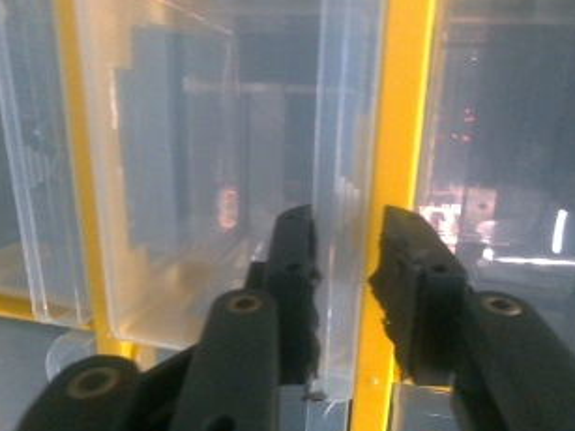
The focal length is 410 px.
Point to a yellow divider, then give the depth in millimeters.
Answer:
(398, 135), 106 millimeters

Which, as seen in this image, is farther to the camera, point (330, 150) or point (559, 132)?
point (559, 132)

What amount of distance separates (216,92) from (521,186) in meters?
0.153

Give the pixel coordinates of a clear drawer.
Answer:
(336, 255)

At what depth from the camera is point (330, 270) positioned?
0.096m

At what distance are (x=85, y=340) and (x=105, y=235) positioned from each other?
0.039 meters

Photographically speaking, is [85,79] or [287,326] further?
[85,79]

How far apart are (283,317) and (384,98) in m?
0.062

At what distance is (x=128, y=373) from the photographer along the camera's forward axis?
6.0cm

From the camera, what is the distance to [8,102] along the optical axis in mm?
129

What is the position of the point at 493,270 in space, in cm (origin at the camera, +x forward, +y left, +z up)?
(20.7, -10.8, -2.9)

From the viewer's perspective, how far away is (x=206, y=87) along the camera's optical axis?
181 mm

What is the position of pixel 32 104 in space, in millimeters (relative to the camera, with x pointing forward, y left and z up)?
(130, 79, 35)

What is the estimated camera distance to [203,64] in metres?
0.179

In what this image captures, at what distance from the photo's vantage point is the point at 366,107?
0.101 m

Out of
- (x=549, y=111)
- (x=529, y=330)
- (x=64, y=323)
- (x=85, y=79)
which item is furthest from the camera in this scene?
(x=549, y=111)

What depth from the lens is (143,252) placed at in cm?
15.7

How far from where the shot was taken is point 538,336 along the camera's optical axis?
62 millimetres

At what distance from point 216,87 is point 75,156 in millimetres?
71
